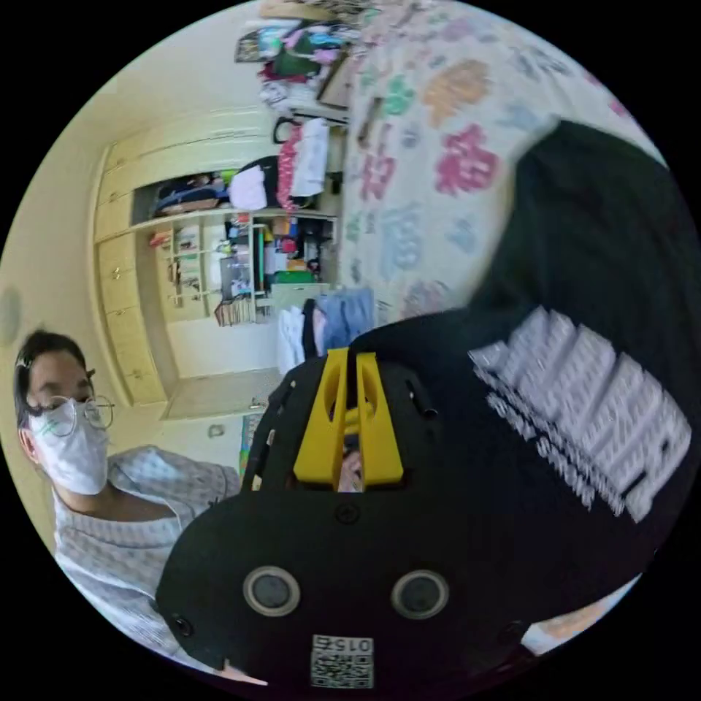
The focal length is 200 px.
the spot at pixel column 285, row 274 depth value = 100.1 in
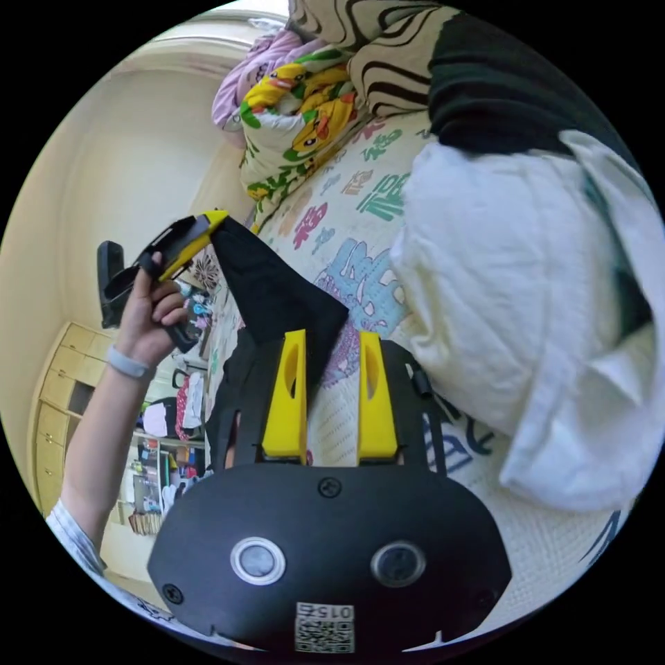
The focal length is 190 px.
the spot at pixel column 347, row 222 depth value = 13.3 in
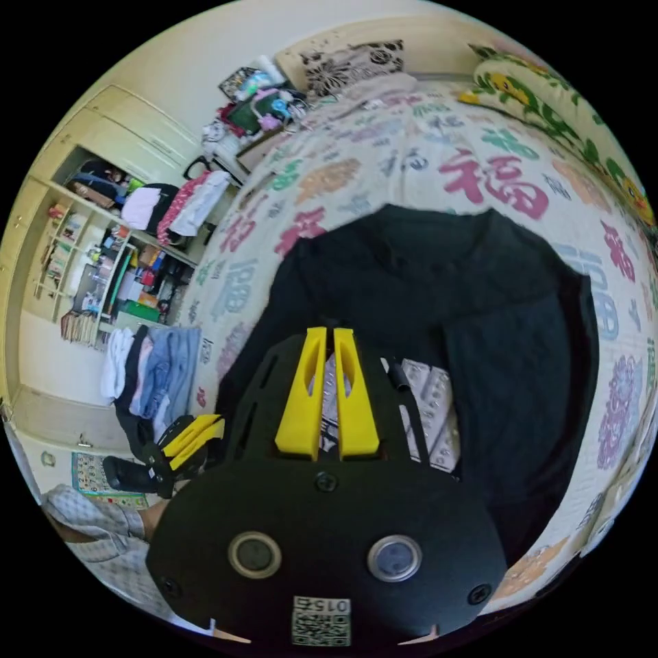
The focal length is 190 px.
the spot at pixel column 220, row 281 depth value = 20.7 in
